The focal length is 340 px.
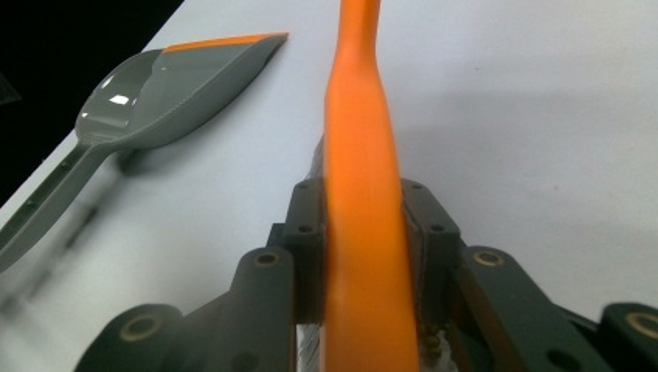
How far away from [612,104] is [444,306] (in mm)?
119

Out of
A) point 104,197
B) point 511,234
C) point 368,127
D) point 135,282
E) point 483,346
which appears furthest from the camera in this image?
point 104,197

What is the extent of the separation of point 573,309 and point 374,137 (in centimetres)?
8.3

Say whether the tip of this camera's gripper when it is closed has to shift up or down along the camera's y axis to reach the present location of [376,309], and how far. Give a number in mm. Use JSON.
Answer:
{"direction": "down", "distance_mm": 19}

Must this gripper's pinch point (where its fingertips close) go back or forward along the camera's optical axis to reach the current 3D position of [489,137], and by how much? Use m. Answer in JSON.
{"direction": "forward", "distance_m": 0.036}

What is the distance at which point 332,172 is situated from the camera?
0.093 metres

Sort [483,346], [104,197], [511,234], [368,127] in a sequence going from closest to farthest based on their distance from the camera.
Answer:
1. [483,346]
2. [368,127]
3. [511,234]
4. [104,197]

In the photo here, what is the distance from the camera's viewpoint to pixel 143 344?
0.053m

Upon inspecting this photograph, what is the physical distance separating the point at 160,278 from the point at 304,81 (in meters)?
0.154

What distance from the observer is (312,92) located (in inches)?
8.70

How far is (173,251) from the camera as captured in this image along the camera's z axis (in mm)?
201

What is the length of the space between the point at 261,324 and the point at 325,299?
0.029m

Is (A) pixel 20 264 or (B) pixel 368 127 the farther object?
(A) pixel 20 264

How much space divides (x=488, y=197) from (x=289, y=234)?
95mm

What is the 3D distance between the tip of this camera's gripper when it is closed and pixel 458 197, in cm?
5.4

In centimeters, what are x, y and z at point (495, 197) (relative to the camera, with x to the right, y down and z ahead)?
(6.7, 0.4, 13.4)

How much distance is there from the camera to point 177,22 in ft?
1.341

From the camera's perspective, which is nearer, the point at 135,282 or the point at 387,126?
the point at 387,126

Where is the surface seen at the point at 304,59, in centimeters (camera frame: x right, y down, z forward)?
(-1.7, -9.3, 24.6)

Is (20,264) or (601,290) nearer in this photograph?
(601,290)

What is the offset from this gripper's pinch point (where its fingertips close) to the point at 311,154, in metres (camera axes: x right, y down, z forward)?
(-0.018, -0.027, 0.079)

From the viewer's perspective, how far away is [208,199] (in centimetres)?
21.1

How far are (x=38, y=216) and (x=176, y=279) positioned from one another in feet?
0.387

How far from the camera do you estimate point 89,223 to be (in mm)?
258

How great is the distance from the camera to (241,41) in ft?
0.981

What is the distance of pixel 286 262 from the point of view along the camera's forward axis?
0.069 m

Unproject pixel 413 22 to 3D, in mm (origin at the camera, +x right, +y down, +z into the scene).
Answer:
(55, -104, 213)
